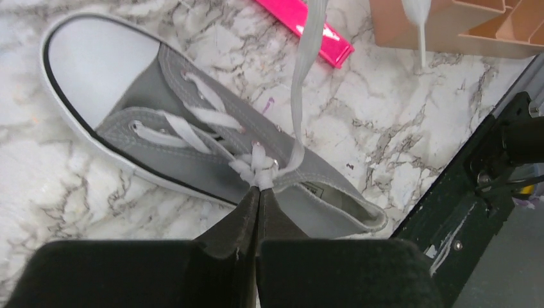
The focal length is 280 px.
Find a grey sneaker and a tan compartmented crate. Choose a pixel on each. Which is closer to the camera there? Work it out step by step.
Grey sneaker: at (159, 117), depth ≈ 16.7 cm
Tan compartmented crate: at (492, 28), depth ≈ 34.0 cm
Comparison: 16.7 < 34.0
Answer: grey sneaker
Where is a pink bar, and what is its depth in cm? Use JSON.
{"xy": [337, 45], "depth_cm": 26.7}
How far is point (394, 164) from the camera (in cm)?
31.4
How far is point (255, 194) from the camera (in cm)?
12.8
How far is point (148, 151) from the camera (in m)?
0.179
